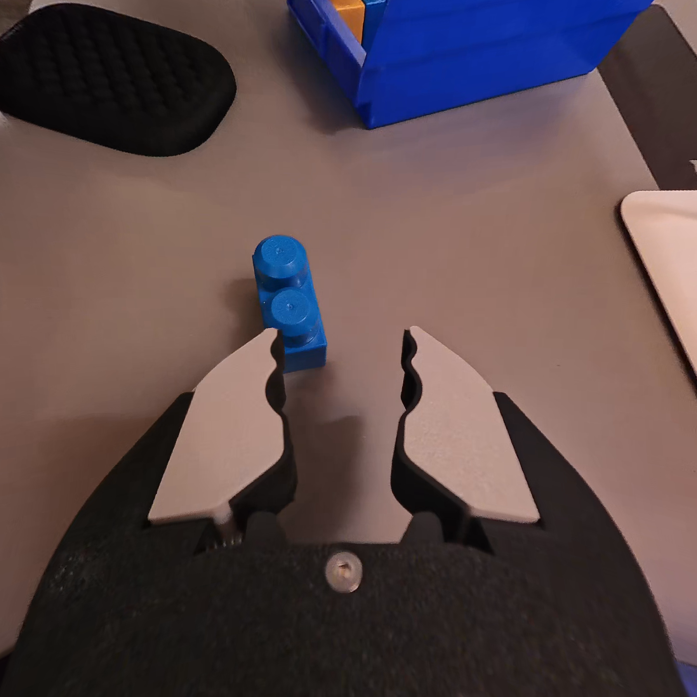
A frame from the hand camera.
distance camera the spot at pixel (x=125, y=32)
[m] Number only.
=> 0.260
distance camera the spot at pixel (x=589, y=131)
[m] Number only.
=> 0.304
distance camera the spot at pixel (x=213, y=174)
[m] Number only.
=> 0.244
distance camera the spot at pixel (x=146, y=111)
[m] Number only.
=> 0.235
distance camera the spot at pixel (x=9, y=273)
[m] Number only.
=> 0.201
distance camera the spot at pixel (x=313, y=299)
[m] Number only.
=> 0.159
